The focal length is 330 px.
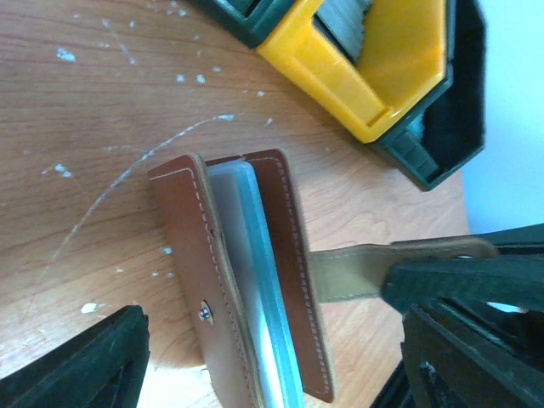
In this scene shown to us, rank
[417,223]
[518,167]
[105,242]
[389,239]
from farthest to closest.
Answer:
[518,167], [417,223], [389,239], [105,242]

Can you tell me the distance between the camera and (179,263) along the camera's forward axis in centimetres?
15.4

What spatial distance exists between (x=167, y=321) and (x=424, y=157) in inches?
9.87

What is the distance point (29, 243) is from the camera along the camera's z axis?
120 mm

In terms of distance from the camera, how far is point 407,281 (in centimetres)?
10.7

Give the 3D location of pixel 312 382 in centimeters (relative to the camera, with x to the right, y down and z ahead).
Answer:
(1.8, 7.3, 13.6)

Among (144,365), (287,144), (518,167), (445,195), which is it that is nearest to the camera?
(144,365)

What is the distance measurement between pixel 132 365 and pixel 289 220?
0.07m

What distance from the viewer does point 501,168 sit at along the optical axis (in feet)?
1.73

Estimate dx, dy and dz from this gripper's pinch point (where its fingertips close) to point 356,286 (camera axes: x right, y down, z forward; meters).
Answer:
(0.030, -0.005, 0.024)

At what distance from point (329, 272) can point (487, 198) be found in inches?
21.57

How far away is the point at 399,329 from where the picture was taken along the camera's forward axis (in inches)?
13.33

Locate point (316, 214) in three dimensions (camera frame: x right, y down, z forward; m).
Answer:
(0.035, 0.007, 0.246)

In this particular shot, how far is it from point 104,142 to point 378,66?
206mm

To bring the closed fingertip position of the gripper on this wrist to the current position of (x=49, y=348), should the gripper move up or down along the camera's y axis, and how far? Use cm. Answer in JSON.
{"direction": "down", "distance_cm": 1.9}

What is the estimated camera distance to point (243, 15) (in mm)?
154

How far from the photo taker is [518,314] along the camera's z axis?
12.8 centimetres

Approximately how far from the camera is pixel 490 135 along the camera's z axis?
524mm

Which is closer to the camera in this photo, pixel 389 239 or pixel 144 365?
pixel 144 365

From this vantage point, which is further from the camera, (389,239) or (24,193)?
(389,239)

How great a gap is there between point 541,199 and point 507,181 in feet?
0.17

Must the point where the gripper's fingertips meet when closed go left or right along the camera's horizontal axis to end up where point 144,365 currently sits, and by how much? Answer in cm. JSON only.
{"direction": "left", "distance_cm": 3.6}

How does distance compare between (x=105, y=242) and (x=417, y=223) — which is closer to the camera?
(x=105, y=242)

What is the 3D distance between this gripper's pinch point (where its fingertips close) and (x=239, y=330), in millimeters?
26

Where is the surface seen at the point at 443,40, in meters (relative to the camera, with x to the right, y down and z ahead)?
(0.119, -0.113, 0.226)

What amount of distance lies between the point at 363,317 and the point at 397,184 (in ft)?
0.47

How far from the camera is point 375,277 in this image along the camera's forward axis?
11.6 centimetres
